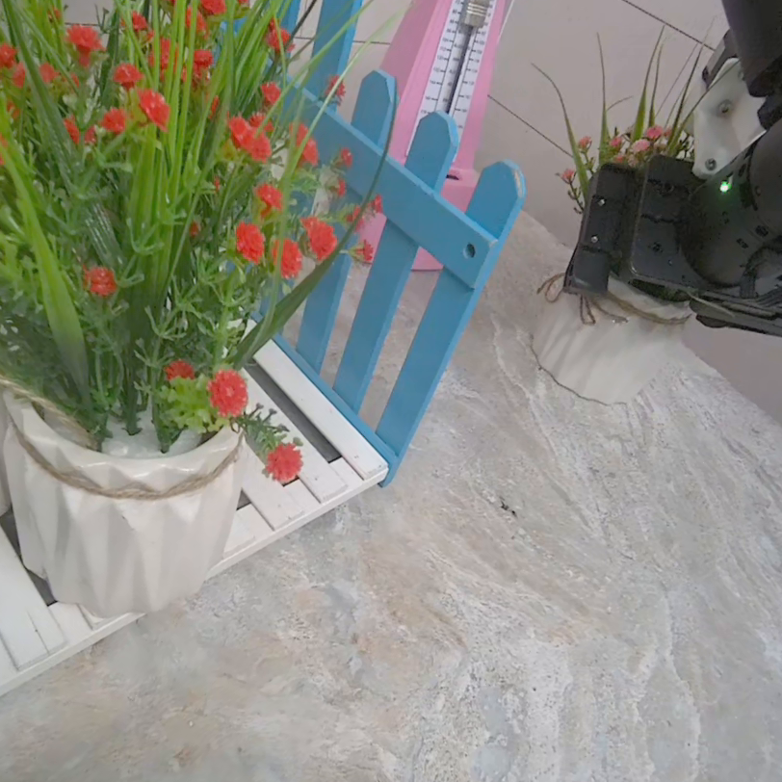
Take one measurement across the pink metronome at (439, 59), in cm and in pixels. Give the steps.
True span: about 7.5 cm
Endpoints: (386, 50), (494, 70)
Apparent span = sqrt((494 - 386)^2 + (70 - 50)^2) = 110 px
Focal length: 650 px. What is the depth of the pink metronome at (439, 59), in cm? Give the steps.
Distance = focal length * true span / apparent span = 650 * 7.5 / 110 = 44.3 cm
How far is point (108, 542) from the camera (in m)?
0.224
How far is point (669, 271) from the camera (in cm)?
36.9
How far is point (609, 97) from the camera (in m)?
0.608
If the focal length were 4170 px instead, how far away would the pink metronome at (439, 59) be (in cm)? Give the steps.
Distance = focal length * true span / apparent span = 4170 * 7.5 / 110 = 284.3 cm
